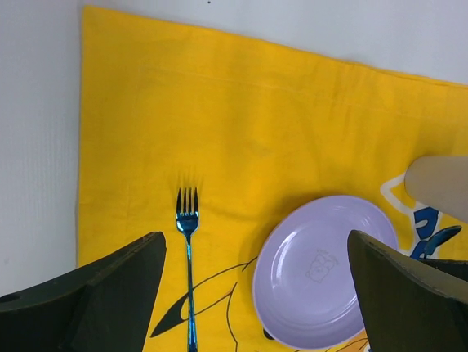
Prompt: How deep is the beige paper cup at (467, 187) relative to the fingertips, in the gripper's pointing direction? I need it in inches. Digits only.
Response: 5.8

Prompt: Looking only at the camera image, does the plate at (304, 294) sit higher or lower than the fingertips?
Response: lower

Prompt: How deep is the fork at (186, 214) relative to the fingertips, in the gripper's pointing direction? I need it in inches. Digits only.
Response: 4.7

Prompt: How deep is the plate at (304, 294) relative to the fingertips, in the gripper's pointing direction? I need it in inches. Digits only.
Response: 3.3

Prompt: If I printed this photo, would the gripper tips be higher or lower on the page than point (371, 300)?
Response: higher

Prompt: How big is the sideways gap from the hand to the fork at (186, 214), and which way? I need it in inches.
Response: 2.8 to the left

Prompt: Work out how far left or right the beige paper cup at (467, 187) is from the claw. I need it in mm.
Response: 229 to the right

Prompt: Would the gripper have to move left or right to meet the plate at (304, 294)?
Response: right

